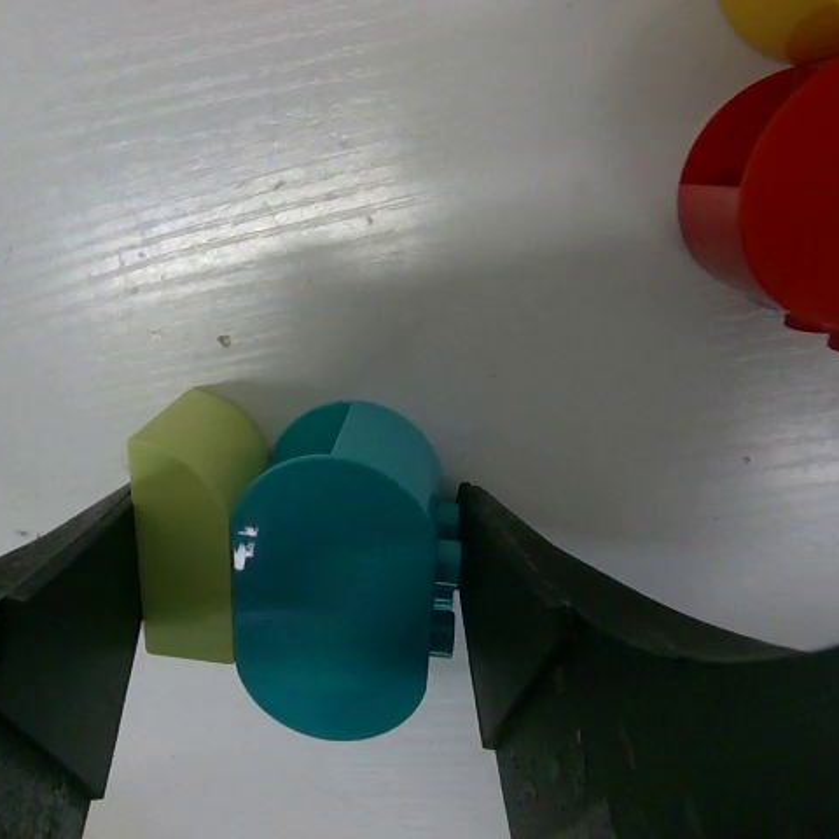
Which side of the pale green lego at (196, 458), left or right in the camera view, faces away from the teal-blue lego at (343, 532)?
Left

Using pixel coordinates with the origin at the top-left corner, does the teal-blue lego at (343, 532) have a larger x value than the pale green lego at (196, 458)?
Yes

